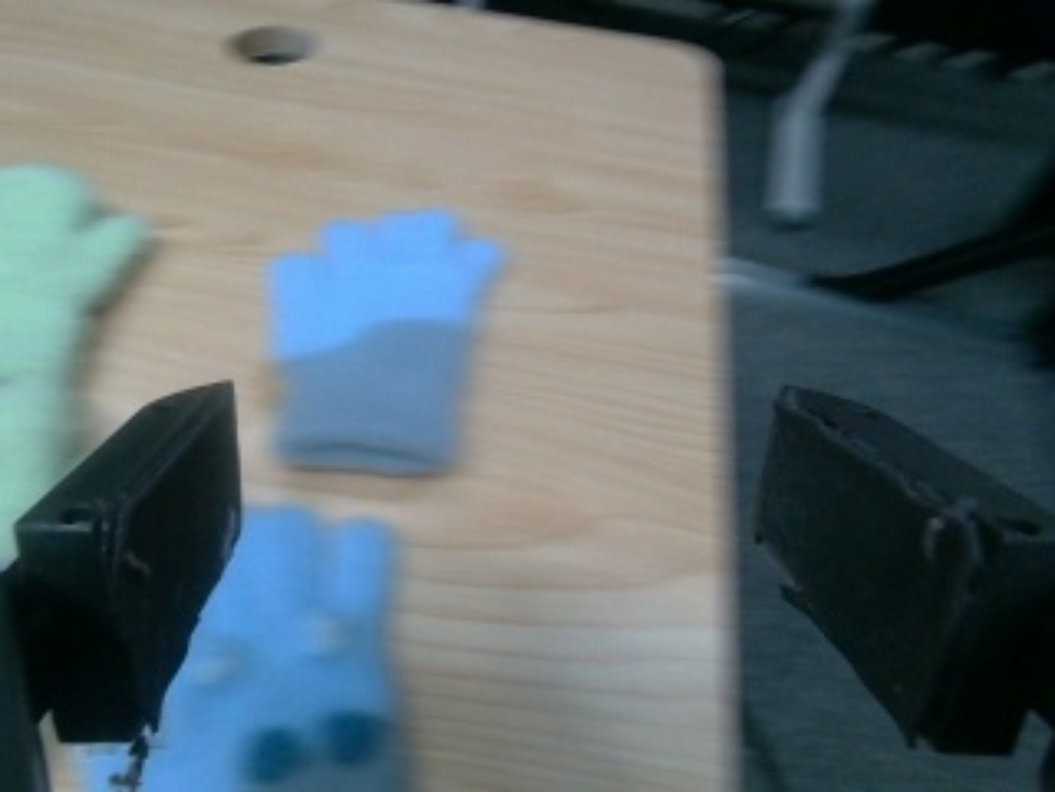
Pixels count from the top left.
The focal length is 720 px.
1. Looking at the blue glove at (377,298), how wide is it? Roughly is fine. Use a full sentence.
The span of the blue glove at (377,298) from edge to edge is 7 cm.
